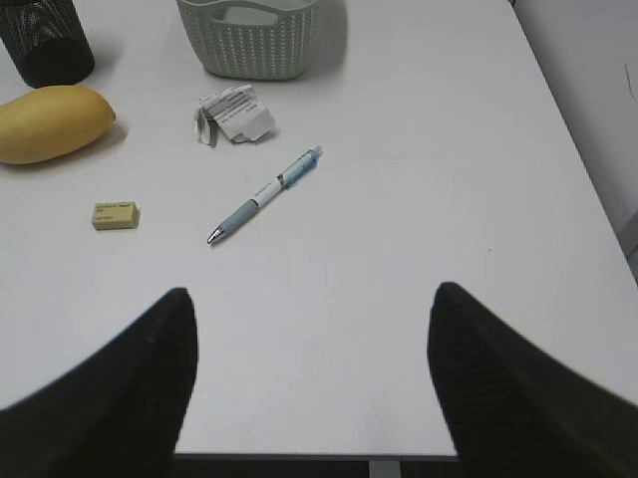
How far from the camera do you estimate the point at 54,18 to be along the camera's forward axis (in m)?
0.477

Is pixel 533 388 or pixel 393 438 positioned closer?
pixel 533 388

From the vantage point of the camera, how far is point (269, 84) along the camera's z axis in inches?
20.98

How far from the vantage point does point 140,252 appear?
0.395 meters

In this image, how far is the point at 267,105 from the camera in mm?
512

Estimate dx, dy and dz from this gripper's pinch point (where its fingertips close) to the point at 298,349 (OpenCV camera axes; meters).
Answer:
(-0.015, 0.065, 0.227)

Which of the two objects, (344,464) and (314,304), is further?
(314,304)

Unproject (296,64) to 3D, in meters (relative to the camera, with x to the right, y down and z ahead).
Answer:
(-0.026, -0.166, 0.518)

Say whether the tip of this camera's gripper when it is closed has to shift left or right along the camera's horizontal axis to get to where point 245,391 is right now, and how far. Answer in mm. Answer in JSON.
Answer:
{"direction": "left", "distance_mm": 49}

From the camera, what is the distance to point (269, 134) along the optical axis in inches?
19.04

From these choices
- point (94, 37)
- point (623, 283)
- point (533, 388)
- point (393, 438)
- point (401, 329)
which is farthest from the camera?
point (94, 37)

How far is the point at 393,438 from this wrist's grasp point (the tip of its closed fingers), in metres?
0.228

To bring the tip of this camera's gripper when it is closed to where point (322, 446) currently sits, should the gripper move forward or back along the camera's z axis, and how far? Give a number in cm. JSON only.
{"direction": "forward", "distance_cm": 18.8}

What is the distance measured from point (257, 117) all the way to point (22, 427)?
41.7cm

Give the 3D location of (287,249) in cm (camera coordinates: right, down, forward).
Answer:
(-2.7, 2.3, 40.0)

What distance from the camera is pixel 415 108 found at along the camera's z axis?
51.3cm

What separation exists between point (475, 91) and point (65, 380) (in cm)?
52.6

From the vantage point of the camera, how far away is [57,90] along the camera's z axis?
440 millimetres

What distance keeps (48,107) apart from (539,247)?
1.425ft

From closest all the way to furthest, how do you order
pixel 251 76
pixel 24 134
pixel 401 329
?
pixel 401 329, pixel 24 134, pixel 251 76

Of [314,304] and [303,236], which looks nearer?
[314,304]

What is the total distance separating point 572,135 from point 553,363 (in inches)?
19.66

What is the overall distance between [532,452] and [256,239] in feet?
1.133

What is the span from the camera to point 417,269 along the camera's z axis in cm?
39.1

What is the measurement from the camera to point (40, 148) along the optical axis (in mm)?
432

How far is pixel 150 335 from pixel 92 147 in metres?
0.426

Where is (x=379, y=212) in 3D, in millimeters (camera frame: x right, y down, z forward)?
(51, -8, 426)
